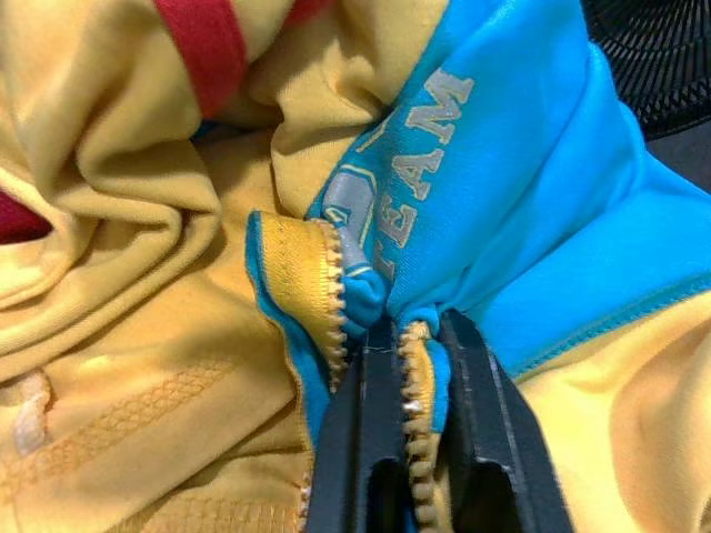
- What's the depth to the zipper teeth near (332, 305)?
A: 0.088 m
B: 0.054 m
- A
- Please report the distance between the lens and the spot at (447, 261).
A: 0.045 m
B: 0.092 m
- B
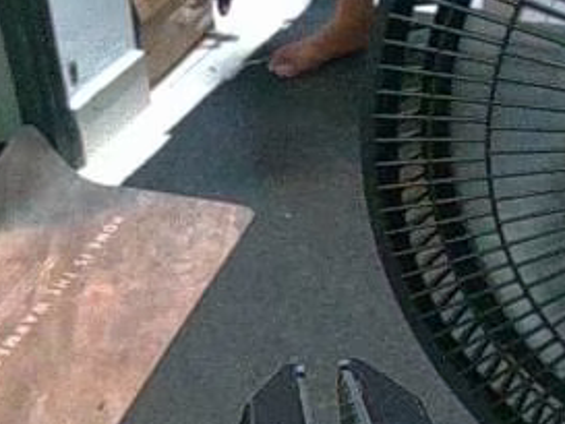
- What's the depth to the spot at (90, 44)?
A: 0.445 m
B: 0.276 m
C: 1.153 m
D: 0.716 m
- C
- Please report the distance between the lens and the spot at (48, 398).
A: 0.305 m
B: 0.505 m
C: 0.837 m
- C
